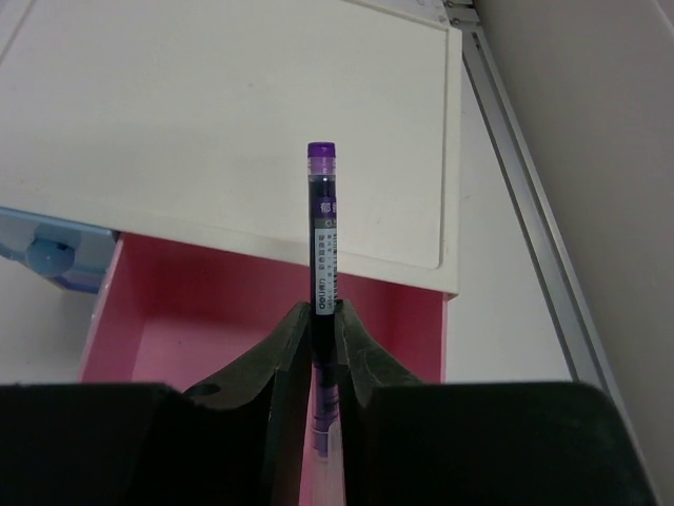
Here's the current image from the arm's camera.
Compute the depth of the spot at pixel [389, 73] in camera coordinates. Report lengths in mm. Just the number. 233
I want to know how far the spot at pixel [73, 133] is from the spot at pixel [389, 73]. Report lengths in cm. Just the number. 16.1
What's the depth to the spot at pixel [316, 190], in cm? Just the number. 12.0
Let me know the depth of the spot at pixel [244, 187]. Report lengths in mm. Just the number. 188
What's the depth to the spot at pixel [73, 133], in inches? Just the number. 7.0
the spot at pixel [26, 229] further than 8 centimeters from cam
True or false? true
